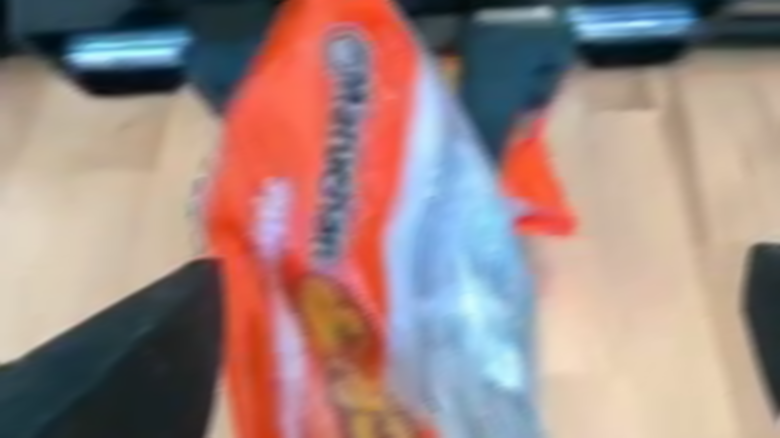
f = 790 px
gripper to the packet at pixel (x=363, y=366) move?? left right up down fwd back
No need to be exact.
16 mm to the left, 13 mm down, 4 mm forward.
